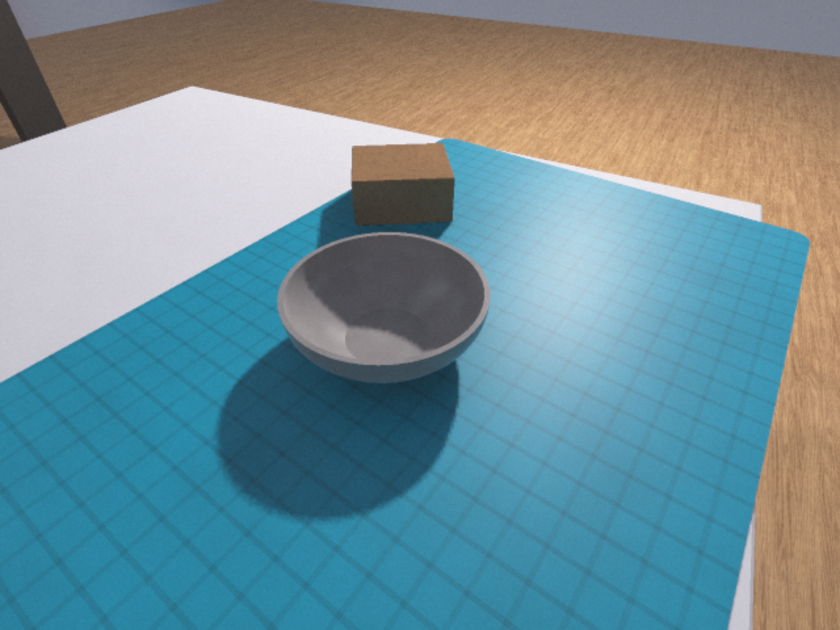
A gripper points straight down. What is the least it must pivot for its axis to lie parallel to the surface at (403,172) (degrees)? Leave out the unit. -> 90
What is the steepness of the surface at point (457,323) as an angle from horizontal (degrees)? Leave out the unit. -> 39
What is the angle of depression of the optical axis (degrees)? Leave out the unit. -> 41
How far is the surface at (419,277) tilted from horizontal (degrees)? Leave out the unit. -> 44
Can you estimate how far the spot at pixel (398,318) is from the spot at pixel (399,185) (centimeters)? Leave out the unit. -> 13.0
